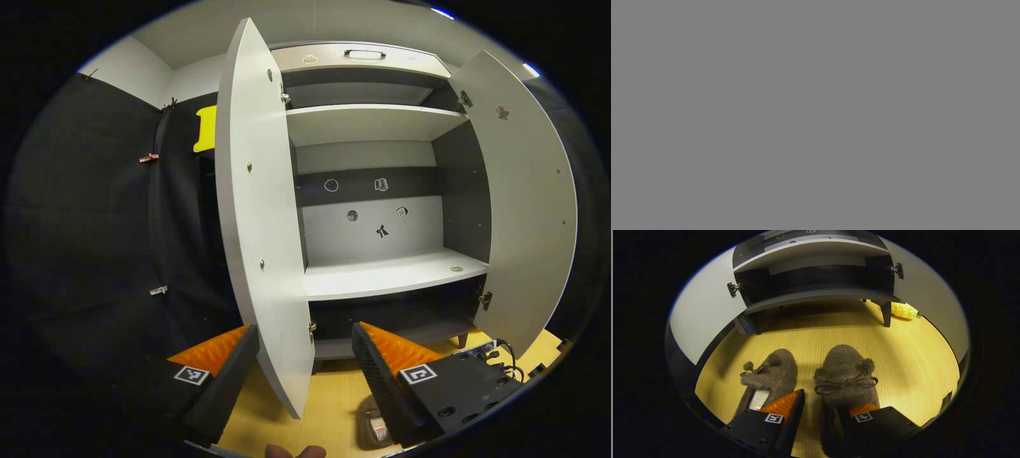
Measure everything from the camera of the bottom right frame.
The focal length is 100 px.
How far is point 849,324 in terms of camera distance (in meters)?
0.324

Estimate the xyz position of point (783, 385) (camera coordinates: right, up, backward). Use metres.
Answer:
(-0.057, -0.075, -0.156)

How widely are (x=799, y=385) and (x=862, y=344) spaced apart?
19.1cm

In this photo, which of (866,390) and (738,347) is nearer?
(866,390)

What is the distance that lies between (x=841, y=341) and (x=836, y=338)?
1.9 cm

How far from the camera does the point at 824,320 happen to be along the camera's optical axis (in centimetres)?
35.7

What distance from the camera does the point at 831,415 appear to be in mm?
85

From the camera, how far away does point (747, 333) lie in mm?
391

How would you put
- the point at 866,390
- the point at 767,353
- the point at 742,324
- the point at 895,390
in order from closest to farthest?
the point at 866,390 → the point at 895,390 → the point at 767,353 → the point at 742,324

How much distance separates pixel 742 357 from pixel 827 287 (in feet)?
1.297

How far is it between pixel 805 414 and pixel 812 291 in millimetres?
357

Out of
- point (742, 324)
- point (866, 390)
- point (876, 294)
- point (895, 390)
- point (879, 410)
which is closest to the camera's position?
point (879, 410)

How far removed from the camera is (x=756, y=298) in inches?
12.88

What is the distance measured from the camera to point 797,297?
0.240 meters

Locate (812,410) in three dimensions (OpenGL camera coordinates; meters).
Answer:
(-0.008, -0.131, -0.148)

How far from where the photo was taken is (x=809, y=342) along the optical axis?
284mm

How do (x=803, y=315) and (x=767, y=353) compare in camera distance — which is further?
(x=803, y=315)

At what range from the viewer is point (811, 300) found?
0.239 m

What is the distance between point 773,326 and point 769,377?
0.305 m

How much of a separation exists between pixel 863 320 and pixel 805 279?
0.382 m

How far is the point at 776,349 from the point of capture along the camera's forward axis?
28.3 centimetres

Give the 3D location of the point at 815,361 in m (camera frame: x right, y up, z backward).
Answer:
(-0.004, -0.040, -0.233)
